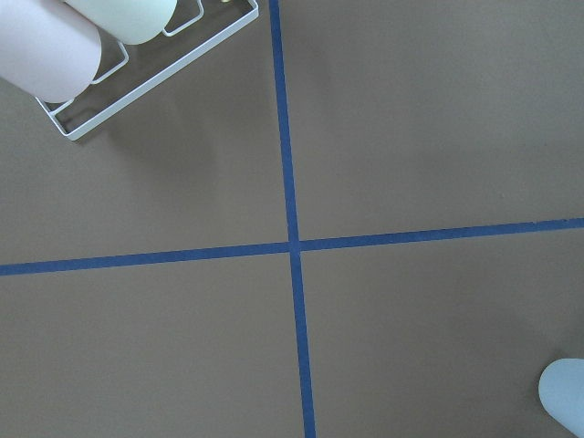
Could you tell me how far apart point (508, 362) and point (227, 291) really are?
271 mm.
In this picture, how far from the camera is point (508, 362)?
395 mm.
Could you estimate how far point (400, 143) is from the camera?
418 mm.
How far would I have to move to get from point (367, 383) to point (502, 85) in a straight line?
323 mm.
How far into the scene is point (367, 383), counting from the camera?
390 mm.
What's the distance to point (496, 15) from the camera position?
437 mm.
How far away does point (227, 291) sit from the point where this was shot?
398 mm.
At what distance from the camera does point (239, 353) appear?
391 mm.
